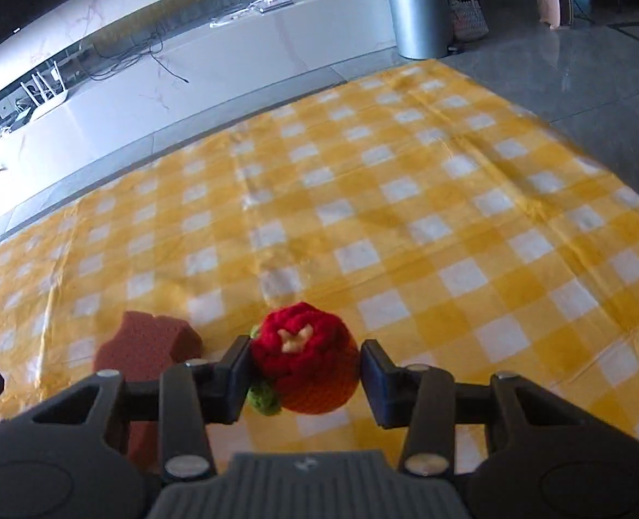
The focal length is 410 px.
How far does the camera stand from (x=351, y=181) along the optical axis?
36.4 centimetres

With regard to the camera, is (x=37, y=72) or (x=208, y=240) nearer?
(x=208, y=240)

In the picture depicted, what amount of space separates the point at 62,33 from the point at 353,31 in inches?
48.71

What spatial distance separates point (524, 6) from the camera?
5.501 ft

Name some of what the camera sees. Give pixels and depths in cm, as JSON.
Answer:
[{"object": "metal bin", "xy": [415, 10], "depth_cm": 127.3}, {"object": "low white cabinet", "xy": [205, 64], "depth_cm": 138.3}]

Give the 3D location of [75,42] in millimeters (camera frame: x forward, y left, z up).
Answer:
(1330, 1036, 923)

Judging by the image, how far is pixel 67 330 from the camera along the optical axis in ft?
1.039

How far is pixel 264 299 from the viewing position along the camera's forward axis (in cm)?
29.6

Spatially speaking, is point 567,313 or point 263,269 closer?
point 567,313

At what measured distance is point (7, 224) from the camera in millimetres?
1369

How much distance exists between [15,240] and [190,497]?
0.584m

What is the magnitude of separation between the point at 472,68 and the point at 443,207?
49.89 inches

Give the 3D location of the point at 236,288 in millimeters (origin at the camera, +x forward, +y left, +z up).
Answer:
(308, 64, -23)

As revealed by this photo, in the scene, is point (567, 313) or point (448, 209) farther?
point (448, 209)

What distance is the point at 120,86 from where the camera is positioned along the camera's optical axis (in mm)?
1321

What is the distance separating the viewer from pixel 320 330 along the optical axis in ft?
0.395

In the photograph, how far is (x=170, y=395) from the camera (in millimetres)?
78

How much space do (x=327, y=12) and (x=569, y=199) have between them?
4.726 feet
